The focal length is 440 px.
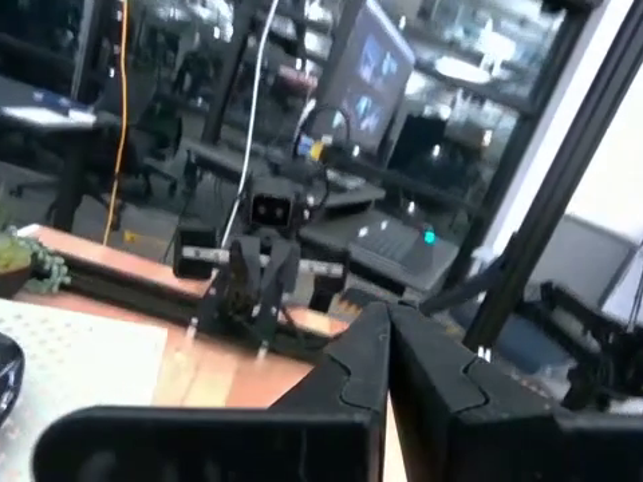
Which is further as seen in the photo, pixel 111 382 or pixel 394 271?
pixel 394 271

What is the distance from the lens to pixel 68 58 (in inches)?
132.16

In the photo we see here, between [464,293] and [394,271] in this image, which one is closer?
[464,293]

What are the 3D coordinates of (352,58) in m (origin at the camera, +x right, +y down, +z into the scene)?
(0.089, -0.512, 1.215)

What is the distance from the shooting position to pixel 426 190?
138.82 inches

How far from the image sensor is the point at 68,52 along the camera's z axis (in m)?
3.346

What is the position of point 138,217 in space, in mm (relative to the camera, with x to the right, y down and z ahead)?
(-1237, -158, 2966)

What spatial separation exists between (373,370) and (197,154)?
1.377 m

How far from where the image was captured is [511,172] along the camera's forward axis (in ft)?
11.037

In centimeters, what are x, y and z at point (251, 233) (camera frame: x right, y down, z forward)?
(-8.0, -0.8, 50.3)

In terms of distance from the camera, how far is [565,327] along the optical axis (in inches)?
31.50

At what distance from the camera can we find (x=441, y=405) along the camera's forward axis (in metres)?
0.060

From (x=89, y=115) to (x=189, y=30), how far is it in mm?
1313

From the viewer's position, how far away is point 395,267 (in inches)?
44.56

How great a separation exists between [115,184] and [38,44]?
141.2 centimetres

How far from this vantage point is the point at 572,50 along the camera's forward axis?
312.2 cm

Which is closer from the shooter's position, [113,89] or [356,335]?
[356,335]

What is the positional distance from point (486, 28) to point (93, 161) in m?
2.961

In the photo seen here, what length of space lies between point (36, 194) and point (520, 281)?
301.0 cm

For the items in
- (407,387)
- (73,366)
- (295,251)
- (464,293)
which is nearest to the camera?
(407,387)

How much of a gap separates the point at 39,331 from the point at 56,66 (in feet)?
12.562

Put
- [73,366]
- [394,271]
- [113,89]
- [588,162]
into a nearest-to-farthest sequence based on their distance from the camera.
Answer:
1. [73,366]
2. [588,162]
3. [394,271]
4. [113,89]

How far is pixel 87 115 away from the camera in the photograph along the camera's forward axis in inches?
91.76
